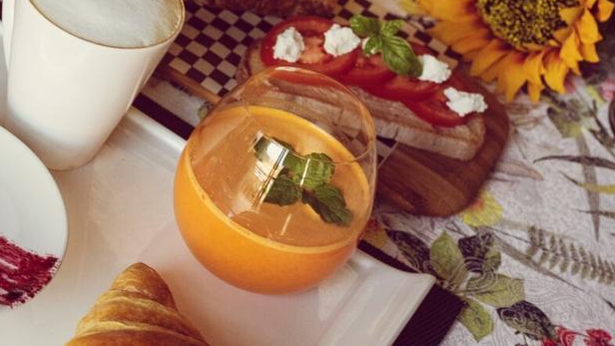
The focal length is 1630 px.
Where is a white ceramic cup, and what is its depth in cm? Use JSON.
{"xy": [66, 69], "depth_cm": 77.2}
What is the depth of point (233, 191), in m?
0.761
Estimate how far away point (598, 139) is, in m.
0.967
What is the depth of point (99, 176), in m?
0.831
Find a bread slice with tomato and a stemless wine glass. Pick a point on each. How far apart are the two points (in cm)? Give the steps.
Bread slice with tomato: at (381, 82), depth ≈ 90.1 cm
Stemless wine glass: at (277, 183), depth ≈ 75.3 cm
Offset across the image ≈ 7.9 cm
Depth offset = 90.1 - 75.3 = 14.8 cm
Distance = √(offset across the image² + depth offset²) = √(7.9² + 14.8²) = 16.8 cm
